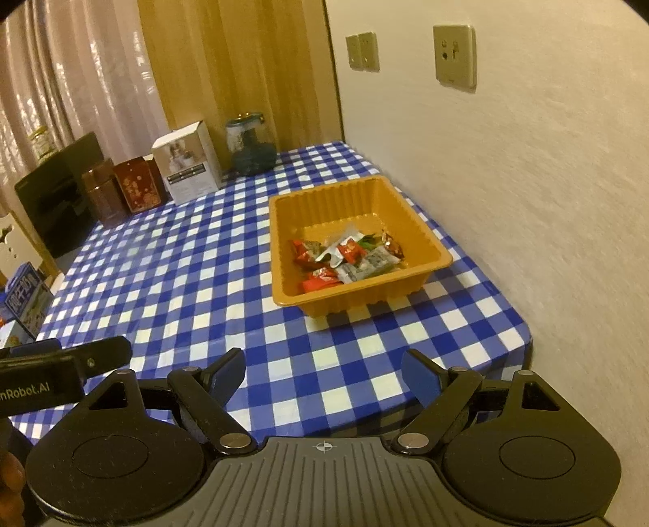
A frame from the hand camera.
Relative to the orange tray at <440, 259>, how far back does the spot at pixel <109, 83> sit? Use a full sentence.
Seen from the camera, the spot at pixel <109, 83> lies further off than the orange tray at <440, 259> by about 75.6 centimeters.
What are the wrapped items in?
A plastic basket.
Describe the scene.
A table with a checkered cloth stands against a pale wall, holding a plastic basket of wrapped items that look like sweets. Boxes and jars sit at the far end, near a wooden panel and a shiny curtain. Black gripper jaws reach in from the bottom of the view.
what is distance of the point at <527, 183> to the camera
Use a full sentence.
The point at <527, 183> sits 27.0 centimeters from the camera.
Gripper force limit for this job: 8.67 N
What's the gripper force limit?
The gripper force limit is 8.67 N.
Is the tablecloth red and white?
No, it's blue and white.
